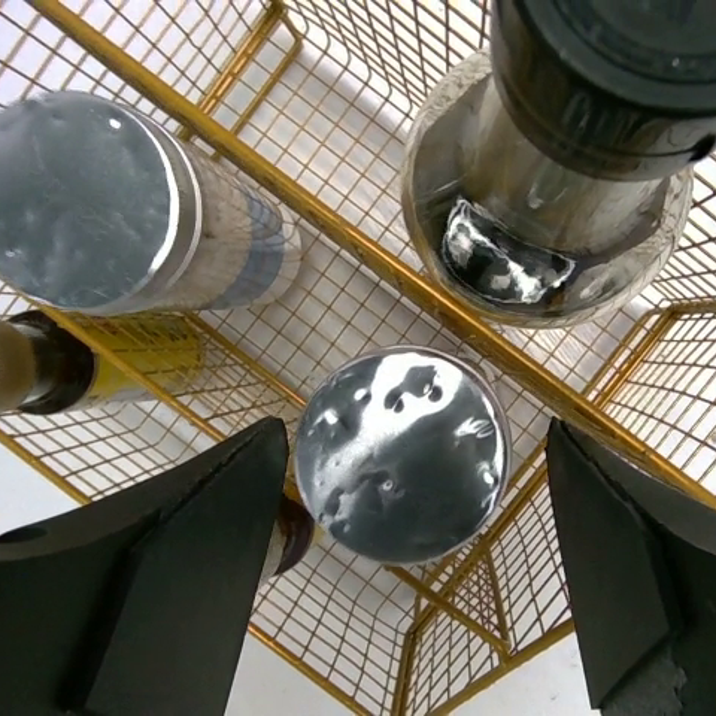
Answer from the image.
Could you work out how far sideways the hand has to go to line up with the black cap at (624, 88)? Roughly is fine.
Right by 2 centimeters
